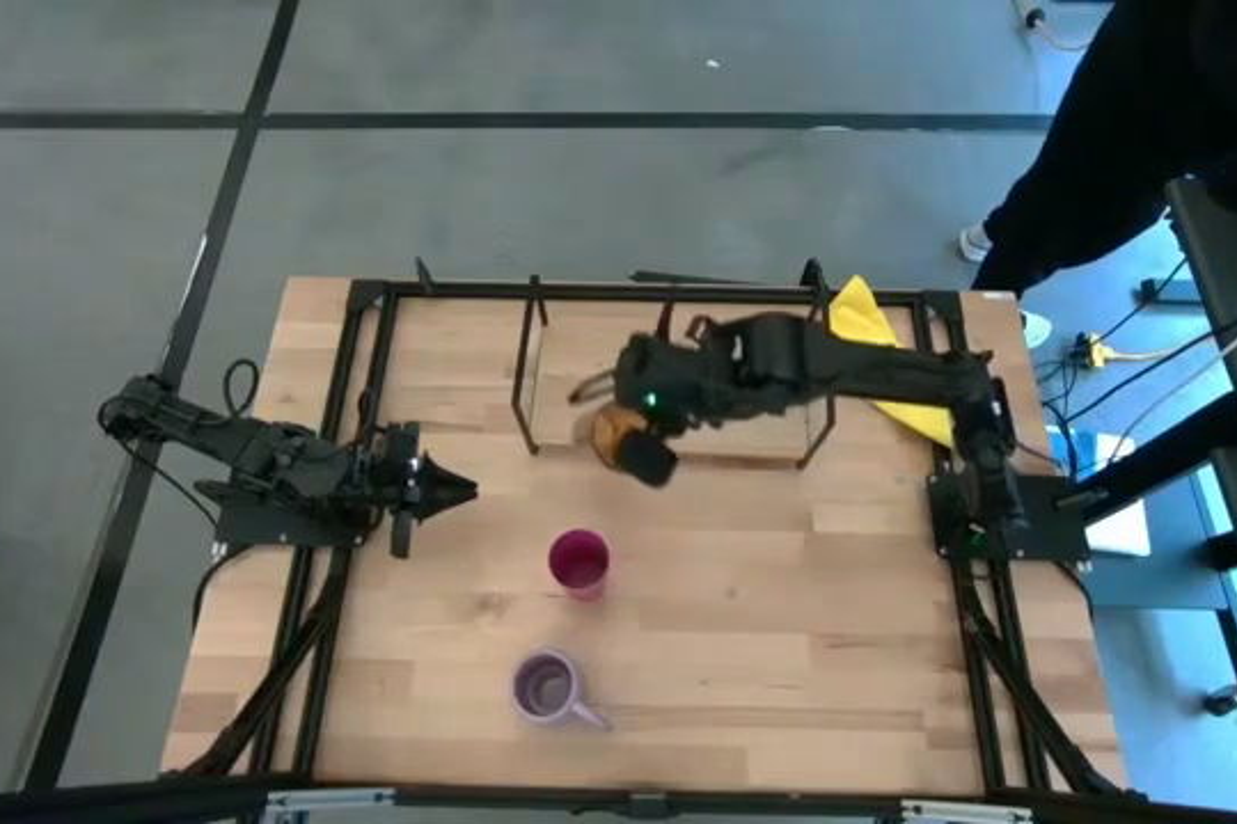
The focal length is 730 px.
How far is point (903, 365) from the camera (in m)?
0.627
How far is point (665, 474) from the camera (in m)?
0.733
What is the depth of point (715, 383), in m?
0.616
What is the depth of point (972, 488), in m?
0.915
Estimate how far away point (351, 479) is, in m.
0.856
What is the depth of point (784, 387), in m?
0.587
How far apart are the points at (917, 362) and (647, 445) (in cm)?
26.3
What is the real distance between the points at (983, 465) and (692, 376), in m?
0.385
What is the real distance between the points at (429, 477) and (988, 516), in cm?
70.5
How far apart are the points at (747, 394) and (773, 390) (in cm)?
2.1
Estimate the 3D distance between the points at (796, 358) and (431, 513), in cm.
52.4
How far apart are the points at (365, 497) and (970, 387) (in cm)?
66.4
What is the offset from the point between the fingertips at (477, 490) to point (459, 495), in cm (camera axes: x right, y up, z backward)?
-1.8, -0.3, 2.3
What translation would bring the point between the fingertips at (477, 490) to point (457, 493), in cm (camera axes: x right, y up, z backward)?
-2.1, 0.0, 2.2
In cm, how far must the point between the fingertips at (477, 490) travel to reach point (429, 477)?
6.2
